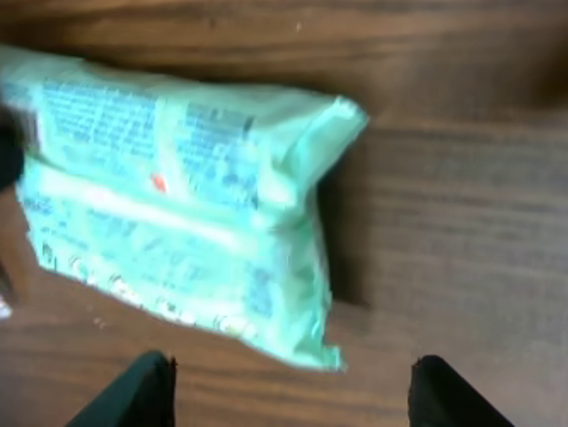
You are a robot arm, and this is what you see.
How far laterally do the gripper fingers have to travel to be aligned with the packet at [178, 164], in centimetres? Left: 3 centimetres.
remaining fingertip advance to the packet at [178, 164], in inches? 2 inches.
